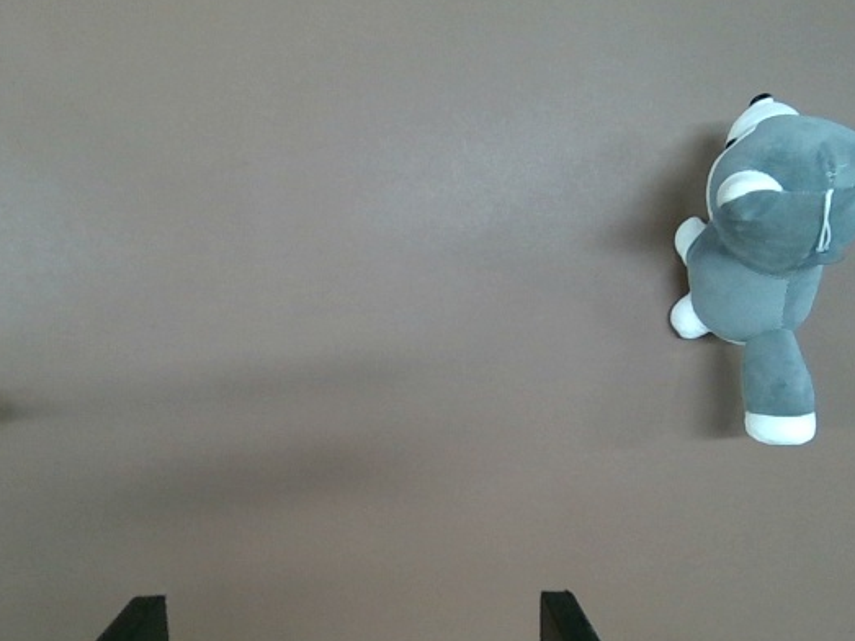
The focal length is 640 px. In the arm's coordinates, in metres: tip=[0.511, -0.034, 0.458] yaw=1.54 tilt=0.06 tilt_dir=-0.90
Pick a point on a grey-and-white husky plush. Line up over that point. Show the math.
Grey-and-white husky plush: at (772, 249)
Spot straight below the gripper: (403, 360)
Error right in the picture ≈ 0.278 m
Error up in the picture ≈ 0.100 m
Picture right, in the arm's axes = (cos(yaw), sin(yaw)) = (cos(1.54), sin(1.54)) = (0.031, 1.000)
Picture up, in the arm's axes = (-sin(yaw), cos(yaw)) = (-1.000, 0.031)
Move = error right × picture right + error up × picture up = 0.278 × (0.031, 1.000) + 0.100 × (-1.000, 0.031) = (-0.091, 0.281) m
Target = tip + move = (0.511, -0.034) + (-0.091, 0.281) = (0.420, 0.247) m
Distance to move = √((-0.091)² + 0.281²) = 0.295 m
Lined up already (within 0.02 m)? 0.295 ≥ 0.02, so no
